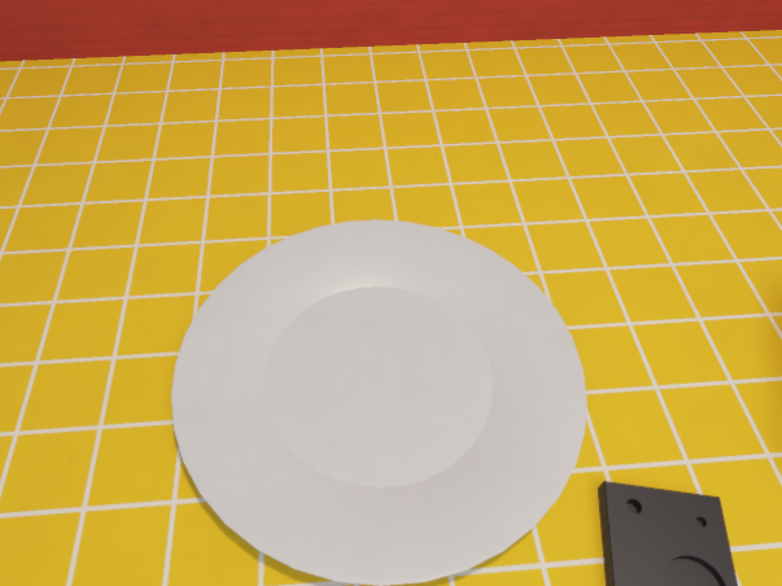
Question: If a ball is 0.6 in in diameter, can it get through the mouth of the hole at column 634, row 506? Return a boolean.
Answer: false

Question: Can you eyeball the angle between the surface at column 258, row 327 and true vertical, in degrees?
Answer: 70

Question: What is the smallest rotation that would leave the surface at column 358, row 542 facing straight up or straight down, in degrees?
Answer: 10

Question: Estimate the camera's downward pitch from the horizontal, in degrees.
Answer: 52

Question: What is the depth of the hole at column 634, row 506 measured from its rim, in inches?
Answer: 0.3

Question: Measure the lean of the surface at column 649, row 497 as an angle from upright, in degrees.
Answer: 90

